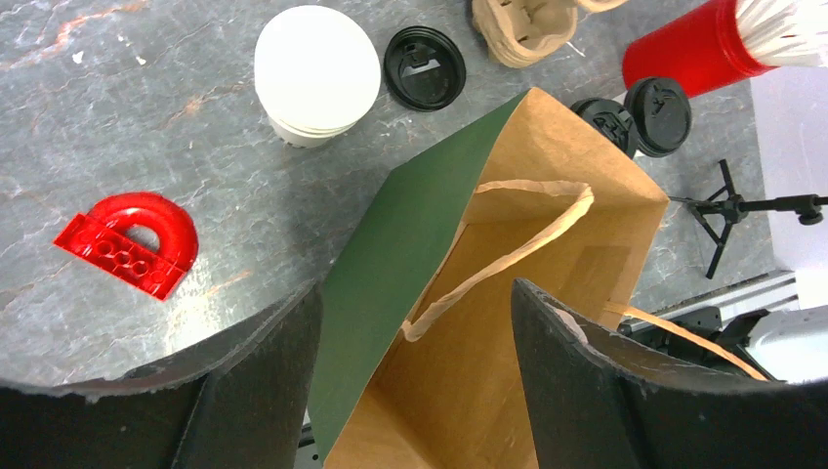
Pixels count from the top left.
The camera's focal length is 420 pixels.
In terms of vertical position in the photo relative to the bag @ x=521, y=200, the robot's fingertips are further down.
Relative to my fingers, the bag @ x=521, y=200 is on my right.
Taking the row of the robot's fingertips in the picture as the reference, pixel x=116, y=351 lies below it.
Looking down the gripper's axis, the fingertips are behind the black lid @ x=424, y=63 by 36 cm.
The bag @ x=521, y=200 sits 35 cm from the camera.
